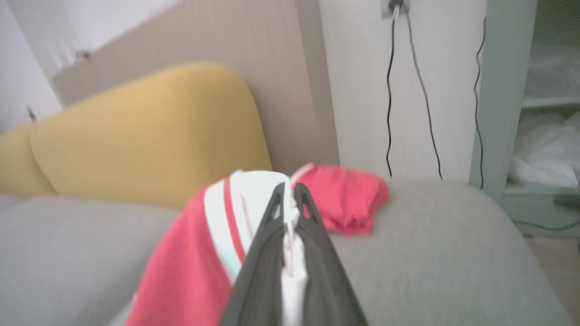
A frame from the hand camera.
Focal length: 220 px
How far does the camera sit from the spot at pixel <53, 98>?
122.4 centimeters.
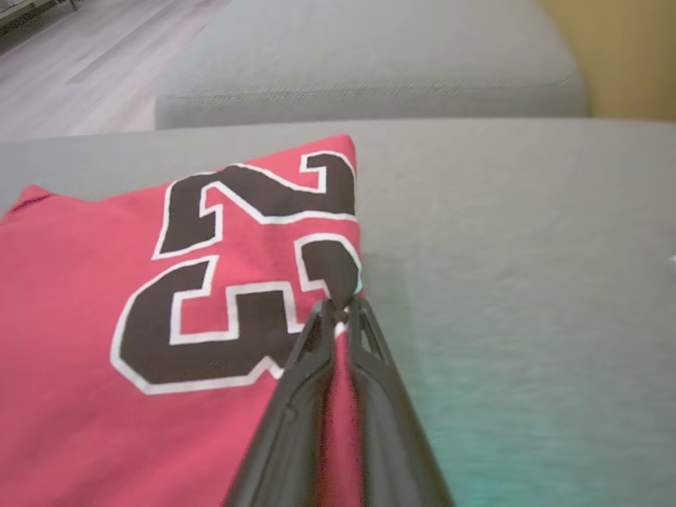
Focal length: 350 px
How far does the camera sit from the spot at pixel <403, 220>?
18.7 centimeters.
